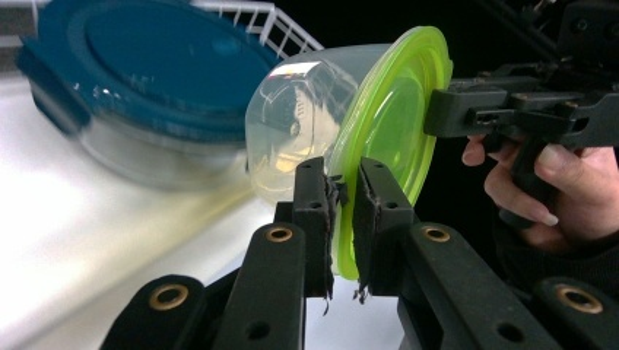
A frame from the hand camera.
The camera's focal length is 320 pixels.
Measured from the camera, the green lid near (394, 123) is 163 millimetres away.
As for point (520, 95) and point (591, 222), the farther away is point (591, 222).
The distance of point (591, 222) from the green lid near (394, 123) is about 152 millimetres.
